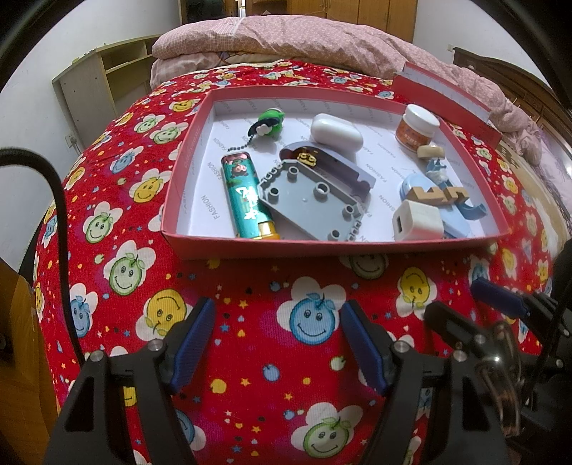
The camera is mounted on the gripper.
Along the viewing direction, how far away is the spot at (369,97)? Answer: 186 mm.
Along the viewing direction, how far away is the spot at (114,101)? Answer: 820 mm.
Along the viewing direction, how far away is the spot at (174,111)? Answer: 215 mm.
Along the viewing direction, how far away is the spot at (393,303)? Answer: 120 mm.
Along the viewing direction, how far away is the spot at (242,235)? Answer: 126 mm.
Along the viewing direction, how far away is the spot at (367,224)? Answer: 144 mm.
